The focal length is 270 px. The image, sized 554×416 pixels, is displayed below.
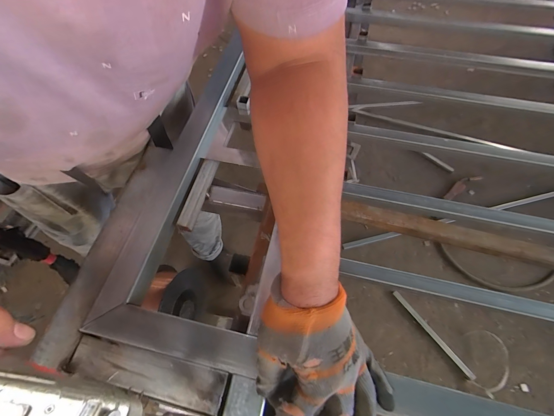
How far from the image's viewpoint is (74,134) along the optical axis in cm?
28.7

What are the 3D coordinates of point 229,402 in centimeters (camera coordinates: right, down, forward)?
(-5.0, 20.3, 28.4)

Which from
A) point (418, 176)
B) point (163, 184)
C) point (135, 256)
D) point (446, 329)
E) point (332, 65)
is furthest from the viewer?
point (418, 176)

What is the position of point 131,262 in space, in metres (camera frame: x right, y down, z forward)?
(-0.191, 0.071, 0.354)

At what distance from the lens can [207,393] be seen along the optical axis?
28.8cm

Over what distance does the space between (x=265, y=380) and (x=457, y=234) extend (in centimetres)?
41.8

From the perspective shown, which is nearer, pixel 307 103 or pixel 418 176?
pixel 307 103

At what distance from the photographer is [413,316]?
3.444ft

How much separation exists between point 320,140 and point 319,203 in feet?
0.207

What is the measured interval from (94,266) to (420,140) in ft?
4.494

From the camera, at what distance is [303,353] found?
0.233 meters

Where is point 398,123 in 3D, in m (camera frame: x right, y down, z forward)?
(0.617, -0.429, 1.372)

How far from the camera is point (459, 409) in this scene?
0.921 metres

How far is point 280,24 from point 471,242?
0.484 meters

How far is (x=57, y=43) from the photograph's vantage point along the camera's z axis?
7.86 inches

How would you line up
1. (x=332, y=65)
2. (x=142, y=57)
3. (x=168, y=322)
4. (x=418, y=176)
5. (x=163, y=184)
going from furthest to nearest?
(x=418, y=176) → (x=163, y=184) → (x=168, y=322) → (x=332, y=65) → (x=142, y=57)

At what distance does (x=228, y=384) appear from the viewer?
0.291 m

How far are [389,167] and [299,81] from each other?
129.9 centimetres

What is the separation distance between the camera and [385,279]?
35.5 centimetres

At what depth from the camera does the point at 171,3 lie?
210mm

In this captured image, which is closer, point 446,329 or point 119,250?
point 119,250

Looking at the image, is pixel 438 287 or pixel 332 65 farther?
pixel 438 287

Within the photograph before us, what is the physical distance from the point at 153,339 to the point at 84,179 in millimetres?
277
